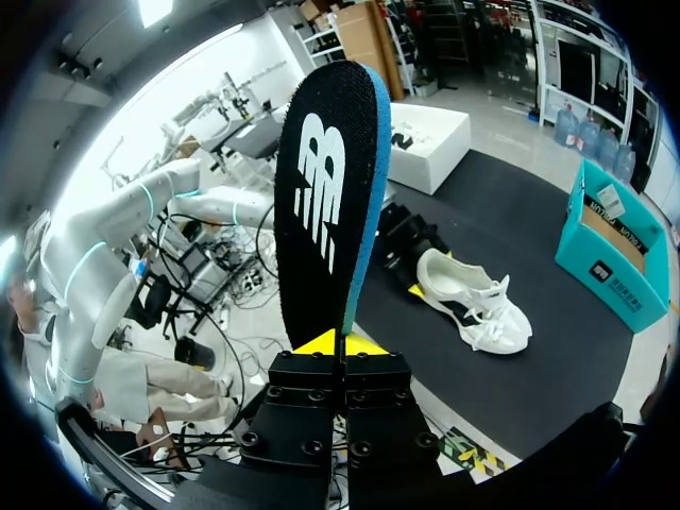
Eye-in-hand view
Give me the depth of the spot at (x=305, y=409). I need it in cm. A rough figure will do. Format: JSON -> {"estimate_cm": 6}
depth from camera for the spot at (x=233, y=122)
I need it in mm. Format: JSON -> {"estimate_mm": 2631}
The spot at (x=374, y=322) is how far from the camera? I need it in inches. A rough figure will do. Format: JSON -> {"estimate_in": 19}
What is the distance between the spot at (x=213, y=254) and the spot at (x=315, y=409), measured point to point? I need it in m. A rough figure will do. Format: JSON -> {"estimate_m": 2.08}
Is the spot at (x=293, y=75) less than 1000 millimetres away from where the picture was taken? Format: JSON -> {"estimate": false}
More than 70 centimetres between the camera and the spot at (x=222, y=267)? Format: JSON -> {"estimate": true}
